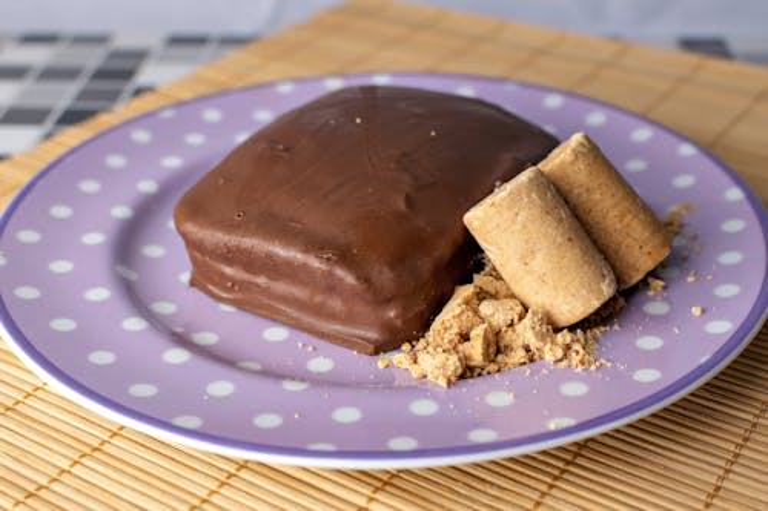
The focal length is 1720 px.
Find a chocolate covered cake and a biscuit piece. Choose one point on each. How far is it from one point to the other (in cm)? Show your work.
Chocolate covered cake: at (354, 209), depth ≈ 36.9 cm
Biscuit piece: at (541, 249), depth ≈ 36.2 cm
Offset in the image plane ≈ 4.1 cm
Depth offset = 36.9 − 36.2 = 0.7 cm
Distance = √(offset in the image plane² + depth offset²) = √(4.1² + 0.7²) = 4.2 cm
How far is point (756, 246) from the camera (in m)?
0.383
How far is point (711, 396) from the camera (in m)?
0.358
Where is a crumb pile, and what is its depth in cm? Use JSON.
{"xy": [492, 335], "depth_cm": 35.8}
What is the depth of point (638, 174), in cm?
42.3
